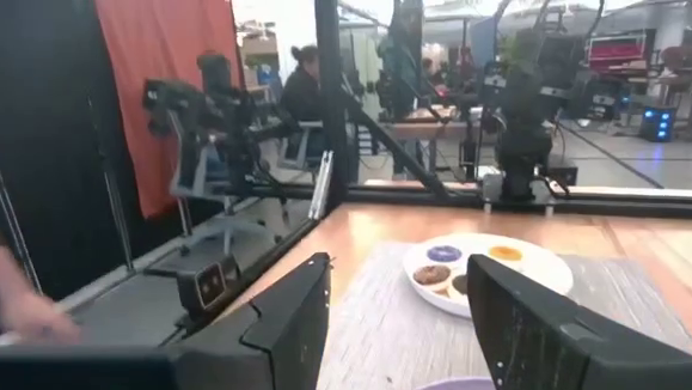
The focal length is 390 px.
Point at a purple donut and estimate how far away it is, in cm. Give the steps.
Location: (445, 255)
Edges: (427, 254), (461, 254)
Size in the image = 461 − 427 = 34 px
Physical size ≈ 4.6 cm
Distance from the camera = focal length × physical size ÷ size in the image = 390 × 4.6 ÷ 34 = 52.8 cm
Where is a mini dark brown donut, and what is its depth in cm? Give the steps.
Location: (432, 274)
Edges: (414, 275), (448, 275)
Size in the image = 448 − 414 = 34 px
Physical size ≈ 4.2 cm
Distance from the camera = focal length × physical size ÷ size in the image = 390 × 4.2 ÷ 34 = 48.2 cm
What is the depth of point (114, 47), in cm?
214.6
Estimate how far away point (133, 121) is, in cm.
232.2
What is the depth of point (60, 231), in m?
2.044
